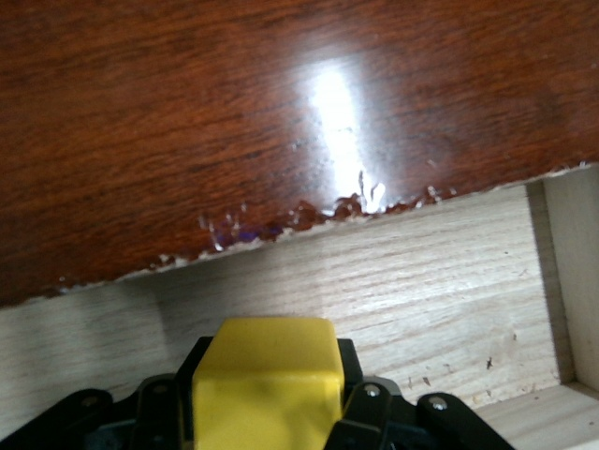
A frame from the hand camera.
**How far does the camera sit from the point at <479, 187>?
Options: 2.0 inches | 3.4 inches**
3.4 inches

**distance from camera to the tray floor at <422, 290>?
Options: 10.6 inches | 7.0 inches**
7.0 inches

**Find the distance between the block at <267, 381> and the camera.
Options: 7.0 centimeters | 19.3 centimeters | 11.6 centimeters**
11.6 centimeters

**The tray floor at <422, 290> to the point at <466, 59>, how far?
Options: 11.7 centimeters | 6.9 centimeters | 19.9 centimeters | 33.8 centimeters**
11.7 centimeters

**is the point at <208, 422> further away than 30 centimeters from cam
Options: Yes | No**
No

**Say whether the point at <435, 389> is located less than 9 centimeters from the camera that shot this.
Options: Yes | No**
No

